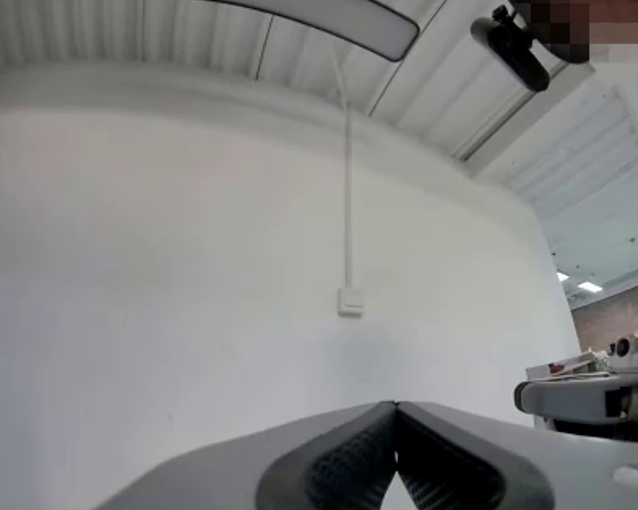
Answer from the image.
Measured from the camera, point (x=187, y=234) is 0.83m away.
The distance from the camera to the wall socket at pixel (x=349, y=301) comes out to 0.82m.
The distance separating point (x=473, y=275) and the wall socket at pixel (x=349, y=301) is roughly 0.78m.
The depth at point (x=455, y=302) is 1.00m.
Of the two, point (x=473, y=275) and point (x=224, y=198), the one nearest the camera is point (x=224, y=198).
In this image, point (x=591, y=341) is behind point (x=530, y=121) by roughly 2.17m.
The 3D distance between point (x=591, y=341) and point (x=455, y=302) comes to 6.57m.
